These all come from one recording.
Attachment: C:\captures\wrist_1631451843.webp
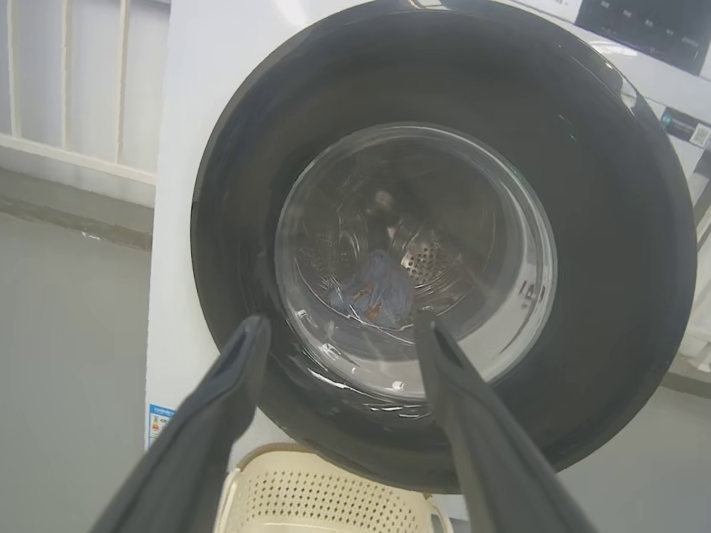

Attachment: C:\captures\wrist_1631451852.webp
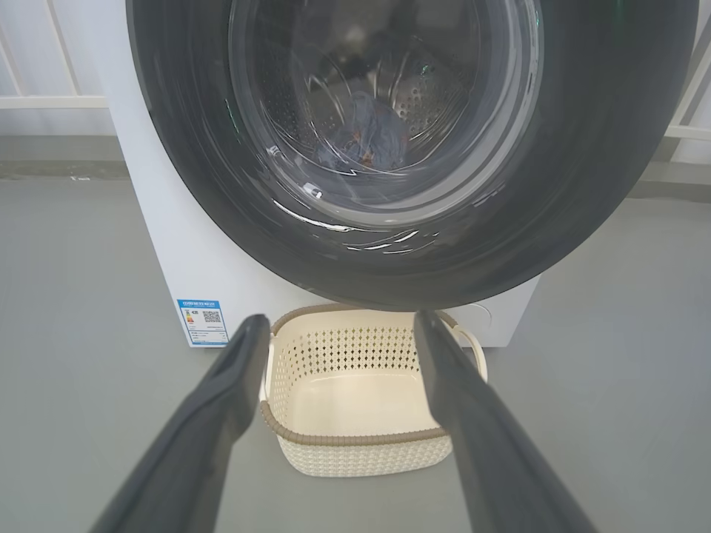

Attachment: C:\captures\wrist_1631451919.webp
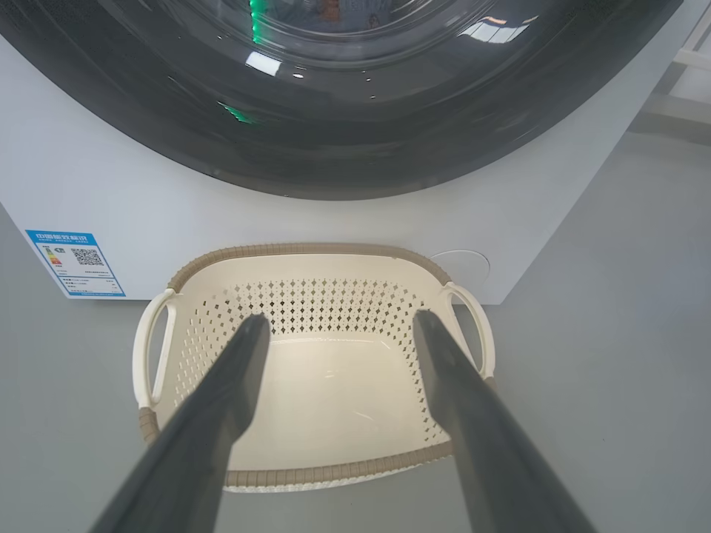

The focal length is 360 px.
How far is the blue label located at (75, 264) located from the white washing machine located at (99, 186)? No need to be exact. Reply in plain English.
The estimated distance from the white washing machine located at (99, 186) to the blue label located at (75, 264) is 12 centimetres.

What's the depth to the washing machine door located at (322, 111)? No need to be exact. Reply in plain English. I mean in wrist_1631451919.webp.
The distance from the camera to the washing machine door located at (322, 111) comes out to 26 centimetres.

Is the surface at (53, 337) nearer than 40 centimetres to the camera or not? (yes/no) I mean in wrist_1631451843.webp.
no

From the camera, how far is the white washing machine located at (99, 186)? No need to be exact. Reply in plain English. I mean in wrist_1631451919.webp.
The z-distance from the camera to the white washing machine located at (99, 186) is 31 centimetres.

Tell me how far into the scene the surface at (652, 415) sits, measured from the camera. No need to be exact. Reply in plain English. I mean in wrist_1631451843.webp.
The depth of the surface at (652, 415) is 108 centimetres.

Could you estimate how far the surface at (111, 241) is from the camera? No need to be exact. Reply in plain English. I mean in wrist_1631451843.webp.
The surface at (111, 241) appears at a camera distance of 100 centimetres.

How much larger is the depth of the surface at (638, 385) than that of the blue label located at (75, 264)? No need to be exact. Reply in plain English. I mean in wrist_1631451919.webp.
Taking the blue label located at (75, 264) as the reference, the surface at (638, 385) is farther away by 10 centimetres.

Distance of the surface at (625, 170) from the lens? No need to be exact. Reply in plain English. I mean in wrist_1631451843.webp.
Along the camera's viewing axis, the surface at (625, 170) is 26 centimetres out.

